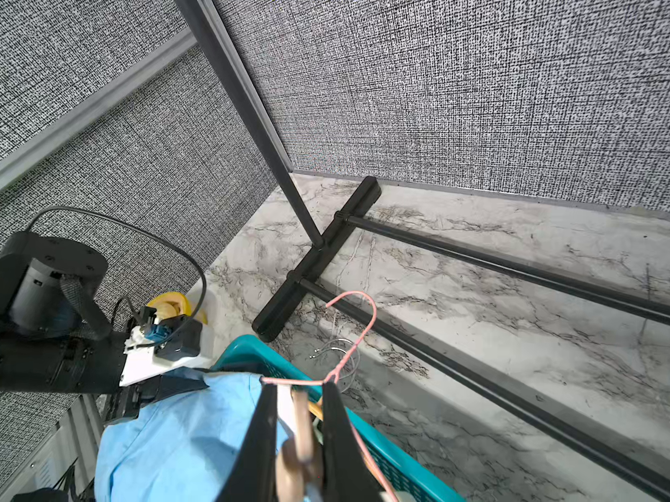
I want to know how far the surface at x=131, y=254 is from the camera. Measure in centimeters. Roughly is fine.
60 centimeters.
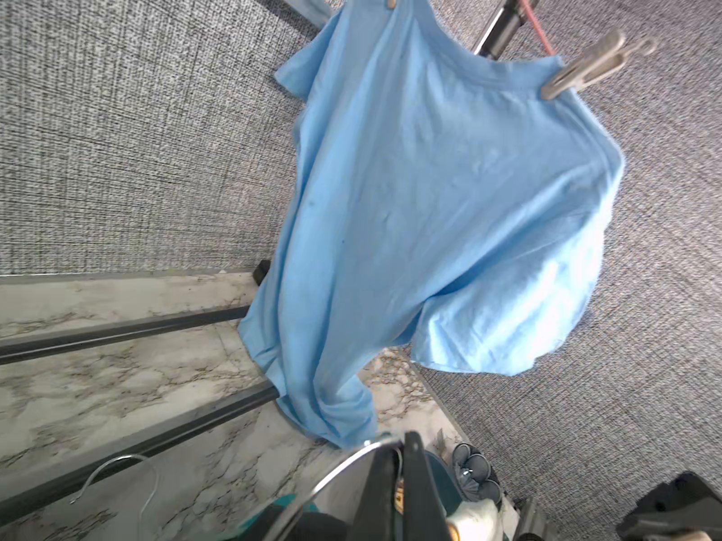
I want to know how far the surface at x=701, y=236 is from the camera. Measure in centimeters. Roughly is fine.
45 centimeters.
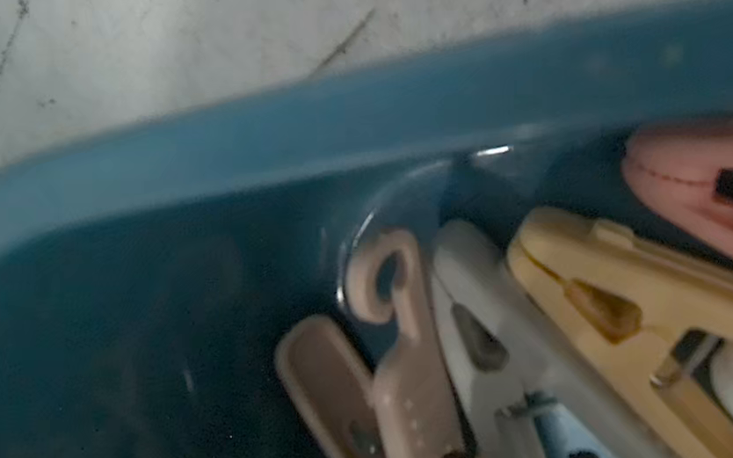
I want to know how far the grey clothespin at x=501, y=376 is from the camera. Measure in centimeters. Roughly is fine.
10 centimeters.
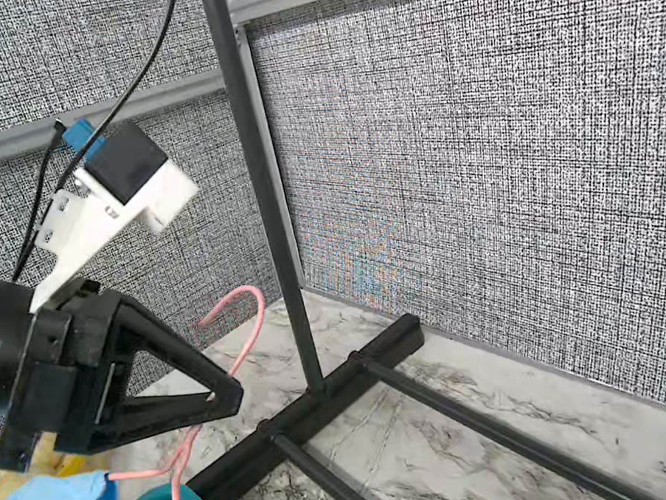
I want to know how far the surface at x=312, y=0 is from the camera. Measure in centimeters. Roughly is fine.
68 centimeters.
